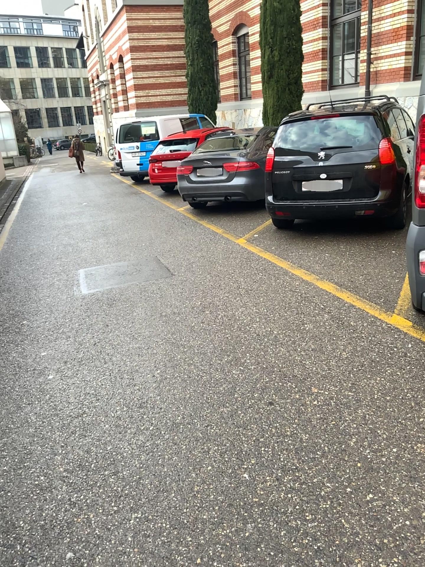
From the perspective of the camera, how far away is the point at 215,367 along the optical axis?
125 inches

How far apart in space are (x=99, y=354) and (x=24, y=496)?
141cm

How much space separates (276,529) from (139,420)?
1.05m

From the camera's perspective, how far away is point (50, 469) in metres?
2.36

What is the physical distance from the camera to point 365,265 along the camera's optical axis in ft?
15.8

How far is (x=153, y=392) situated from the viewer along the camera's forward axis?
2.95m

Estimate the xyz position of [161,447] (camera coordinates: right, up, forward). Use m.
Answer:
(-0.26, -0.88, 2.43)

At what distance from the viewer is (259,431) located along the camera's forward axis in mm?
2477

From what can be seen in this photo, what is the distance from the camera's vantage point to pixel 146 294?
470cm

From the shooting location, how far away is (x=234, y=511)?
6.50 ft

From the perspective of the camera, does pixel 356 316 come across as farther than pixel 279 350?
Yes

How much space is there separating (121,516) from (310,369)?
149 centimetres

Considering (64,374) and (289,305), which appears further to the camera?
(289,305)

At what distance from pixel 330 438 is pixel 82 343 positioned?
216cm

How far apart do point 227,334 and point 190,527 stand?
183cm

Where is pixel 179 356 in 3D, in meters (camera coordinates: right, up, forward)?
(-0.23, -0.57, 3.38)

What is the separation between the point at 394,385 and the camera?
2746 millimetres

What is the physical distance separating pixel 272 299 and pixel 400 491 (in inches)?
92.6

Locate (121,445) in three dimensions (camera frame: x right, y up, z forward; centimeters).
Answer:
(-47, -88, 248)

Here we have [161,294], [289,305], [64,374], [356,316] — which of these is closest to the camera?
[64,374]

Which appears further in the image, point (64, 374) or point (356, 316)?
point (356, 316)

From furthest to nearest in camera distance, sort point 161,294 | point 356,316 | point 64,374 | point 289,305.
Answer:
point 161,294 → point 289,305 → point 356,316 → point 64,374

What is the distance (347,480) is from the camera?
209 centimetres
